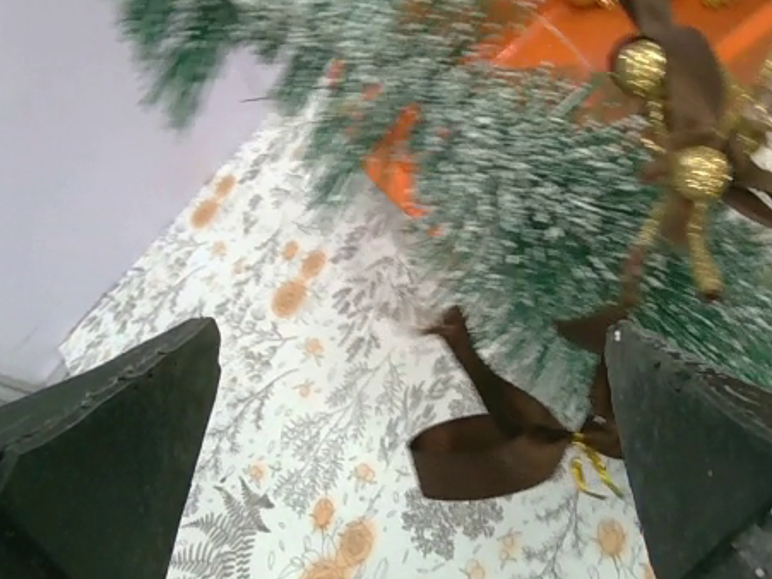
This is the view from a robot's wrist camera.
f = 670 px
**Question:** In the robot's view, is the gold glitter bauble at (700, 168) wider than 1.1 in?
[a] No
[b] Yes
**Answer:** a

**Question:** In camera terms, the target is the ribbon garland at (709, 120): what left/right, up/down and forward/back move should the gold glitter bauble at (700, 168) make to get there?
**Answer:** right 0.3 in, then up 0.5 in, then forward 0.5 in

